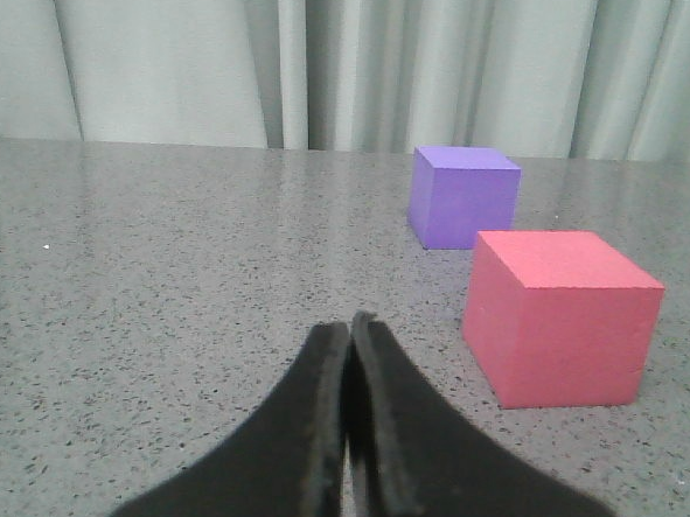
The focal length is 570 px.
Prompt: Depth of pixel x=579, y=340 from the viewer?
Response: 24.0 centimeters

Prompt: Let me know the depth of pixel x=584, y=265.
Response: 24.8 centimeters

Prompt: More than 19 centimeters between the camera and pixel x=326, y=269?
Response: yes

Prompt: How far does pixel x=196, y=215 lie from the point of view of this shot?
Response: 44.0 centimeters

